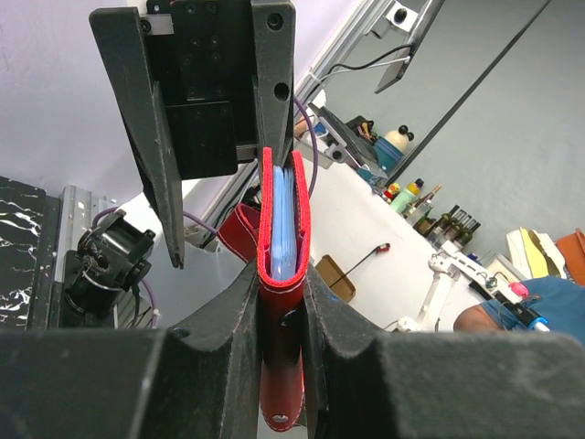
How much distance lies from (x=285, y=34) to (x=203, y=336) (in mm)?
155

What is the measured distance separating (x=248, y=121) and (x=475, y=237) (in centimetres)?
266.2

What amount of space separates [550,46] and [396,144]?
124.9 cm

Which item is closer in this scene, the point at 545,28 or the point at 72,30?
the point at 72,30

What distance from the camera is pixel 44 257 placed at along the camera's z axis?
530mm

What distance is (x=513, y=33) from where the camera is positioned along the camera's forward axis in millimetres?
2698

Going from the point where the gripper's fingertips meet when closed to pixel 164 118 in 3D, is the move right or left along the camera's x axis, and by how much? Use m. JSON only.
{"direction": "left", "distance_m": 0.060}

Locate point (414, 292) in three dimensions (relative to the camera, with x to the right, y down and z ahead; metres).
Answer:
(0.846, 0.458, 2.346)

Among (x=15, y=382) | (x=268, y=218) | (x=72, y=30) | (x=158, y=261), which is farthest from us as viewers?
(x=158, y=261)

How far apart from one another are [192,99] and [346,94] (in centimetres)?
345.3

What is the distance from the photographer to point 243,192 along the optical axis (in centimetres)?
81.3

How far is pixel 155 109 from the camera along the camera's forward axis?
17.0 cm

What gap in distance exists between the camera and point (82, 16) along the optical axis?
0.526 metres

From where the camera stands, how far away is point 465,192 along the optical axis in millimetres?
2616

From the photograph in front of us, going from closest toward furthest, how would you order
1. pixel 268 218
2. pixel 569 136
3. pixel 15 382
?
pixel 15 382 → pixel 268 218 → pixel 569 136

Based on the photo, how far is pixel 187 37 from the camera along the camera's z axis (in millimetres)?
179

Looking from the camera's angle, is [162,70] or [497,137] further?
[497,137]

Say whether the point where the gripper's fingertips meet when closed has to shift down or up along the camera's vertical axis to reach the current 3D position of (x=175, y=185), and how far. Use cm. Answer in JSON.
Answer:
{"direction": "up", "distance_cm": 3.7}

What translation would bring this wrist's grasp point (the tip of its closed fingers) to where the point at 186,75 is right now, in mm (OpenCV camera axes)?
(-51, -97, 41)

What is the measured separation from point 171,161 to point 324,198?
111.61 inches

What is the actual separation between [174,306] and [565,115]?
289.0 cm

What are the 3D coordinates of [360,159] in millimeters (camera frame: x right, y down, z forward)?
(145, -122, 697)

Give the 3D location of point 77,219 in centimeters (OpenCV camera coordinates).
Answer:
(-37.6, -0.5, 64.0)

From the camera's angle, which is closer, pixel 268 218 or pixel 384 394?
pixel 384 394

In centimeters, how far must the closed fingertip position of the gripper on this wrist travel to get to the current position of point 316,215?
285.6

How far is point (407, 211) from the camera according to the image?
8.544ft

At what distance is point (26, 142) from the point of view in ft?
1.974
